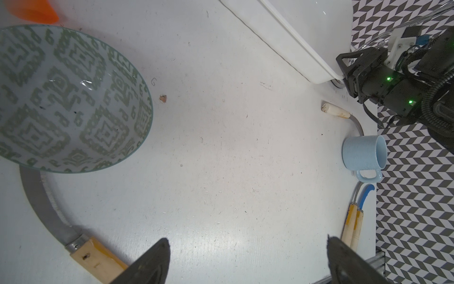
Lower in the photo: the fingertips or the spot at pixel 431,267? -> the spot at pixel 431,267
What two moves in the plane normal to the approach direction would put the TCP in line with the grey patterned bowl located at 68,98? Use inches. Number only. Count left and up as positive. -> +7.1, +2.3
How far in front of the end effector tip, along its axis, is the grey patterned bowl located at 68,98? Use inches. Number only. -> 4.4
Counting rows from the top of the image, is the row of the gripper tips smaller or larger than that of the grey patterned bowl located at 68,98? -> larger
